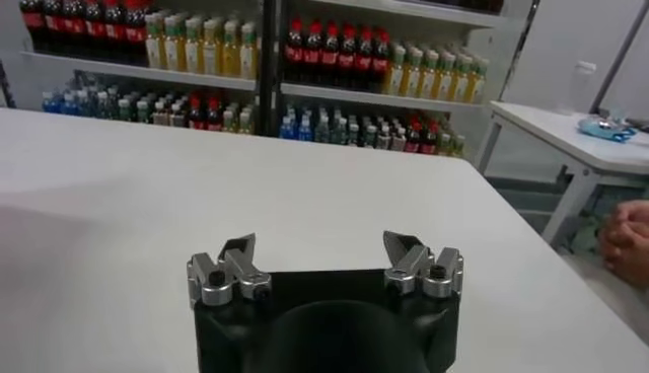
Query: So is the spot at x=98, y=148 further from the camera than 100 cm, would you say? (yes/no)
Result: No.
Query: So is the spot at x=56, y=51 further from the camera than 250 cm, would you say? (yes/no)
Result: No.
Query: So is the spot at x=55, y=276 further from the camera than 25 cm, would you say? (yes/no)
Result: Yes.
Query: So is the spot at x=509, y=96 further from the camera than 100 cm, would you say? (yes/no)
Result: Yes.
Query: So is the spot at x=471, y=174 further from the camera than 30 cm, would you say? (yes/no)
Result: Yes.
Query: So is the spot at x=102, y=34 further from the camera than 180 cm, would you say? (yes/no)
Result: No.
